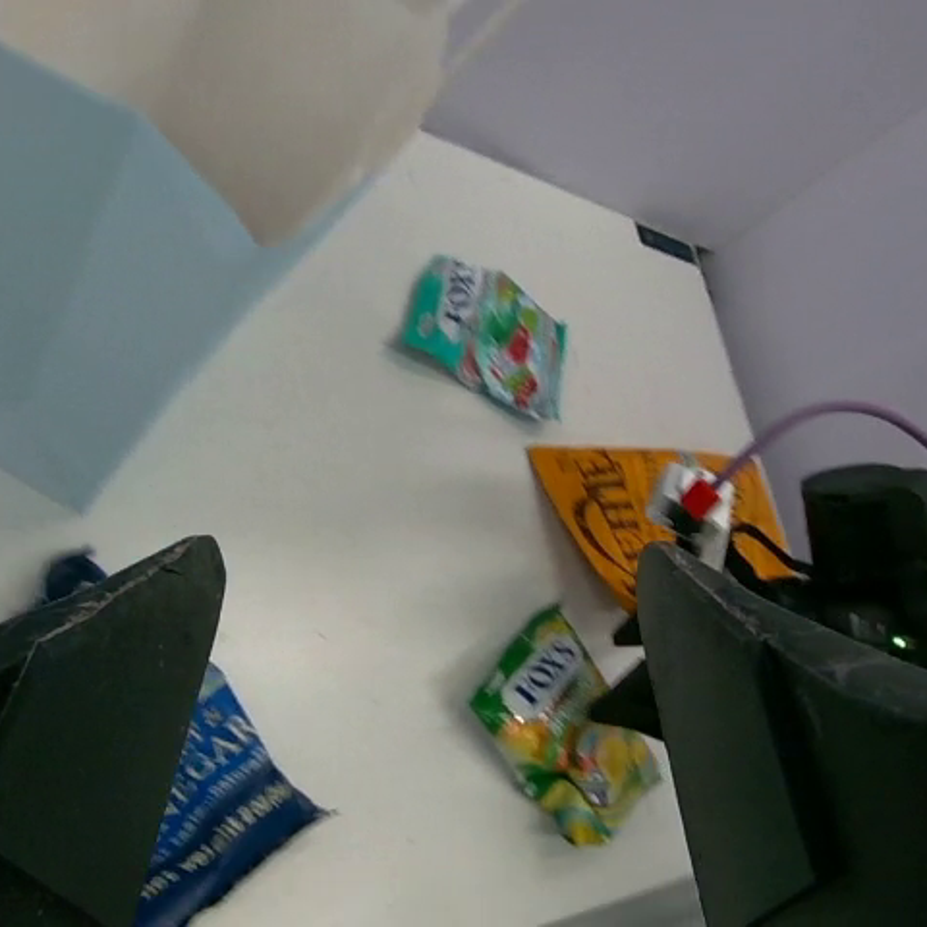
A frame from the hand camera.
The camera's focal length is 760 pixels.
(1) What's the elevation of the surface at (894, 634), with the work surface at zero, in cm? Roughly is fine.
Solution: 25
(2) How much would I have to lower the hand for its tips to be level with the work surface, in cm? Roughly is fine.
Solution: 33
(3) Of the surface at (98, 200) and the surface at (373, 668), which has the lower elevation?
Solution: surface at (373, 668)
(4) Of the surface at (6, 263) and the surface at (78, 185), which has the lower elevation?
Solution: surface at (6, 263)
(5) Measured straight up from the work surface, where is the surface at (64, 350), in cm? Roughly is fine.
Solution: 15
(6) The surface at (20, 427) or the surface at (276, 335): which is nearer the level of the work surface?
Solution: surface at (276, 335)
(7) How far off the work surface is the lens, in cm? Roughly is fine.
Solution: 45
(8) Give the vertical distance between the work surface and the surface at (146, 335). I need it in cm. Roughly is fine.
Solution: 20
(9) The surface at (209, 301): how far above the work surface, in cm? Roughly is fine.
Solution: 23
